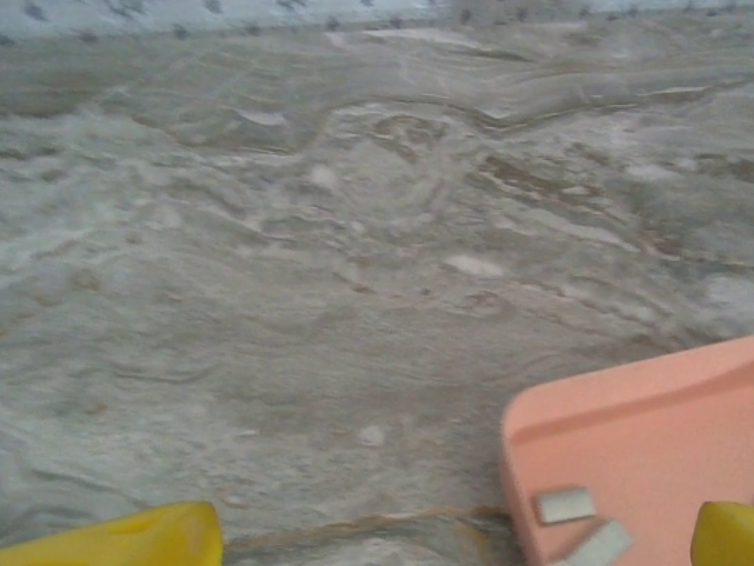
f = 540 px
Input: Along the approach axis, how far is the staples at 566,505 ahead of the jaws? No need to be exact. Say it as you would aloud.
Output: Ten centimetres
Input: Tell me the along-axis distance from the gripper's tips to the salmon tray at 620,389. No need to be exact. Say it as you would aloud.
Output: Fourteen centimetres
Input: The salmon tray at 620,389 is to the right of the end effector, true? (yes/no)
Output: Yes
Input: If I wanted my jaws lined up with the staples at 566,505, how far would I slide sideways? No need to be exact. Say it as you would aloud.
Output: Right five centimetres
